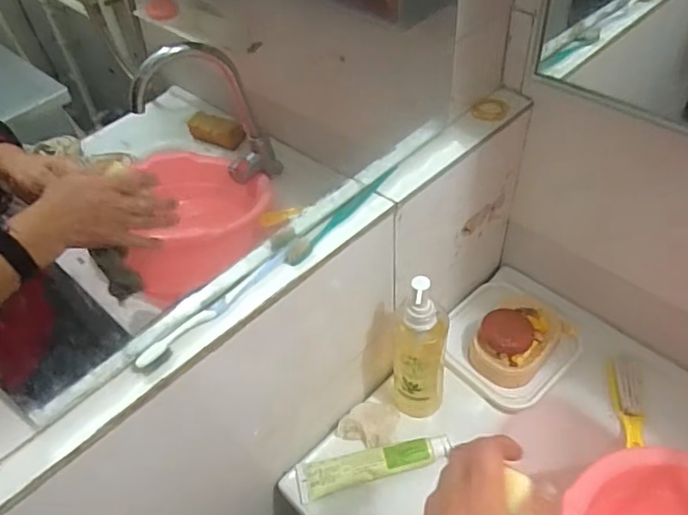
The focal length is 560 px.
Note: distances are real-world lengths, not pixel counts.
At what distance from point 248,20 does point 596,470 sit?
2.846 feet

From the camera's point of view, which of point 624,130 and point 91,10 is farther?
point 91,10

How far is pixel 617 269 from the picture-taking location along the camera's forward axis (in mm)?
732

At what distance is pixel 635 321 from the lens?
739 millimetres

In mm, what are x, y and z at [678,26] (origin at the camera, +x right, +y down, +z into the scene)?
(525, -363, 875)

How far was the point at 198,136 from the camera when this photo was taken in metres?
1.14

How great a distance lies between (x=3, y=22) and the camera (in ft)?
4.88

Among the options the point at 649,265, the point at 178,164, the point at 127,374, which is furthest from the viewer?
the point at 178,164

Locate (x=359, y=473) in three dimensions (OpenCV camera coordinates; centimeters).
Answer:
(1.9, 25.9, 66.9)

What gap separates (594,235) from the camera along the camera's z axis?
0.73 m

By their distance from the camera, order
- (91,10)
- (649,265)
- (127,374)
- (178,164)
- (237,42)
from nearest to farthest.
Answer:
(127,374) → (649,265) → (237,42) → (178,164) → (91,10)

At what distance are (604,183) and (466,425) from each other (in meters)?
0.36

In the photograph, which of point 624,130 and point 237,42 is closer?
point 624,130

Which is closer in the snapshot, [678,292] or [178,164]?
[678,292]

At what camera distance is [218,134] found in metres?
1.13

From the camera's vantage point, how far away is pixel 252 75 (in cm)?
102.0

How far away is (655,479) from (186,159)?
38.26 inches

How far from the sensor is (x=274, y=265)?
51.2 centimetres

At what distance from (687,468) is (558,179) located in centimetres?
37.5

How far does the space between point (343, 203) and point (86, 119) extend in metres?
1.54

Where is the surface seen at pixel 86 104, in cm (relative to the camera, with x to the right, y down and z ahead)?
(-80.6, -47.9, 175.0)

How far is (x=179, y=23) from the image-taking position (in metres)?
1.05

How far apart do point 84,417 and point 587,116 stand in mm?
620
